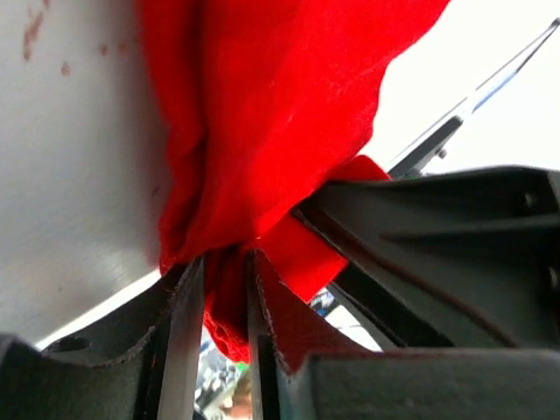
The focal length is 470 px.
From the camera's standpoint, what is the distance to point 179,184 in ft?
0.332

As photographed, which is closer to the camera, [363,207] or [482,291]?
[482,291]

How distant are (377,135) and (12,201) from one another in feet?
0.679

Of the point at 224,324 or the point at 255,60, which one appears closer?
the point at 255,60

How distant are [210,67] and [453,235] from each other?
92 mm

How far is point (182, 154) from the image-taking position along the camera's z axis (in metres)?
0.091

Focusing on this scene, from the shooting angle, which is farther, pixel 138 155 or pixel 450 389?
pixel 138 155

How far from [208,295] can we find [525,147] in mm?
608

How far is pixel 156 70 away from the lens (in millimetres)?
68

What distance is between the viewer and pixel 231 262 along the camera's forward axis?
0.468 ft

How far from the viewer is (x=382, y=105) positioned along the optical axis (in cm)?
20.7

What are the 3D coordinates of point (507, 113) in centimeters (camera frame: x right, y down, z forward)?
(29.1, -12.5, 62.3)

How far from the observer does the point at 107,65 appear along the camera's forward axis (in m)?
0.061

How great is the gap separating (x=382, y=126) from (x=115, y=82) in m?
0.192

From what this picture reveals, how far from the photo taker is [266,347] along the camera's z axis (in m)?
0.090

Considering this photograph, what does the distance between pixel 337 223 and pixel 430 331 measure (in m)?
0.042

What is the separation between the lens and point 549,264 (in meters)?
0.130

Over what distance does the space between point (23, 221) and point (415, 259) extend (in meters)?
0.101

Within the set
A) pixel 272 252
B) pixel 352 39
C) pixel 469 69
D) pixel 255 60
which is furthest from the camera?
pixel 469 69

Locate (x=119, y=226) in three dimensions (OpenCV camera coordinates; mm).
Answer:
(-35, 4, 101)

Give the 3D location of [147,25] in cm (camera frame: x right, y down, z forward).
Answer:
(-1.8, -2.4, 6.1)

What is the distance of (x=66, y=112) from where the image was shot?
0.062 m

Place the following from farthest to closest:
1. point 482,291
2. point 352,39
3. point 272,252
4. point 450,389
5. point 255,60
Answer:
point 272,252 > point 482,291 > point 352,39 > point 255,60 > point 450,389
